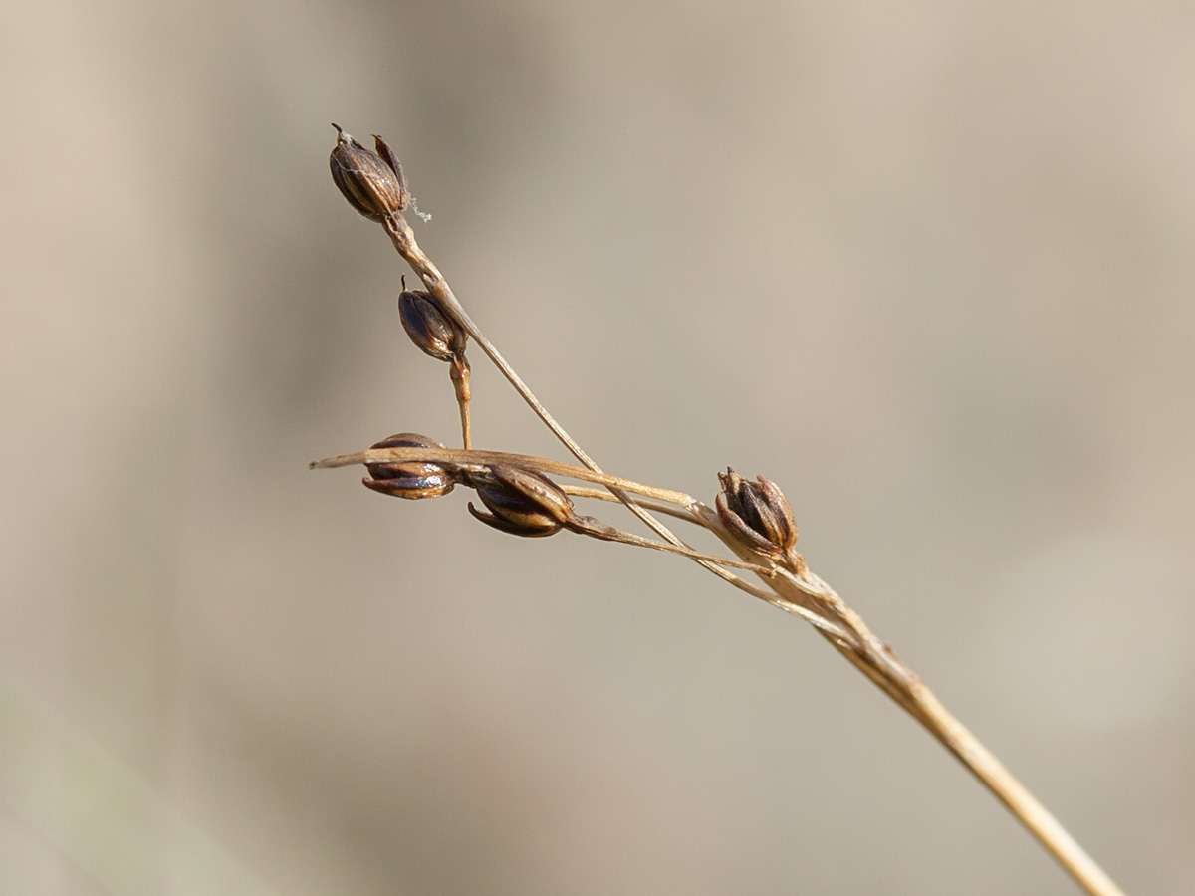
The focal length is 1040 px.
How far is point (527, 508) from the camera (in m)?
0.039
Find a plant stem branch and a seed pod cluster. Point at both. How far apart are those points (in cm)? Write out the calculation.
Plant stem branch: pixel (508, 371), depth ≈ 3.9 cm
Seed pod cluster: pixel (757, 514), depth ≈ 3.9 cm
Offset in the image plane ≈ 1.1 cm
Depth offset = 3.9 - 3.9 = 0.0 cm
Straight-line distance = √(offset in the image plane² + depth offset²) = √(1.1² + 0.0²) = 1.1 cm
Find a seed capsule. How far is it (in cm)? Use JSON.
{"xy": [521, 502], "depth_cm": 3.9}
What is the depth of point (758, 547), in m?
0.039
